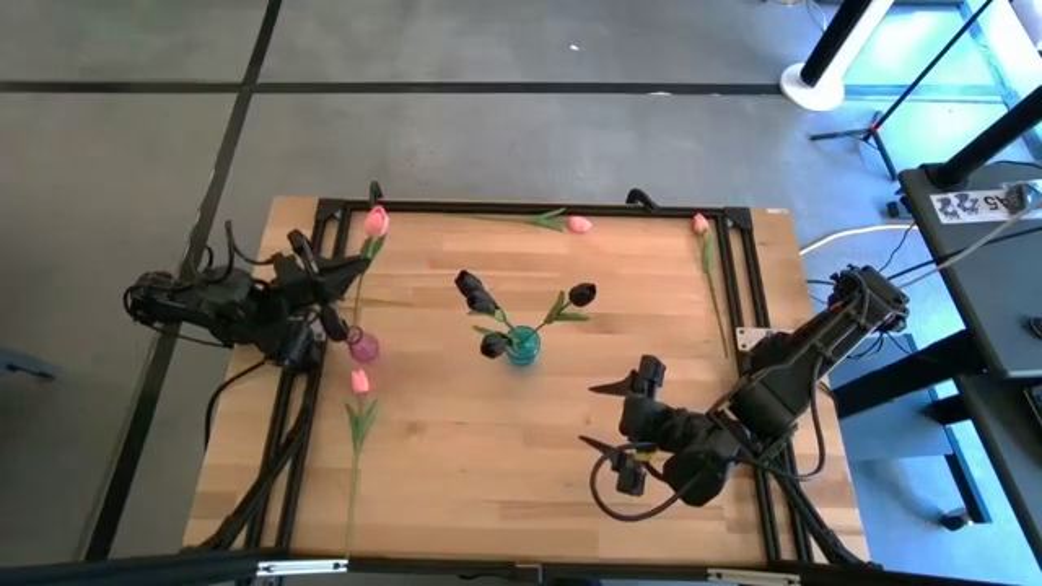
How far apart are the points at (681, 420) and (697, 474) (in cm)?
9.6
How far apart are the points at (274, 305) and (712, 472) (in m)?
0.632
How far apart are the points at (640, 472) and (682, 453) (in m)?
0.114
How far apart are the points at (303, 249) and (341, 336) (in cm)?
15.5
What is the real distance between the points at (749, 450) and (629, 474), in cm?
14.8
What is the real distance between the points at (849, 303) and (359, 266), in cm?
67.4
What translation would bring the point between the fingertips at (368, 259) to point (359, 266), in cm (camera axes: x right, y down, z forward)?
-1.2, 1.1, -1.2
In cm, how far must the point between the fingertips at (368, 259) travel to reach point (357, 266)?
2.2
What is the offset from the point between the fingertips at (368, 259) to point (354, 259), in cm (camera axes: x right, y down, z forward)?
-2.0, 0.1, -0.9
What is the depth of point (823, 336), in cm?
61.1
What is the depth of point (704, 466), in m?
0.549
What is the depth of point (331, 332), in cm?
75.5
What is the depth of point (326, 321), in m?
0.754
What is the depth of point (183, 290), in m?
0.820
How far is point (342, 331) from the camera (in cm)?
76.5
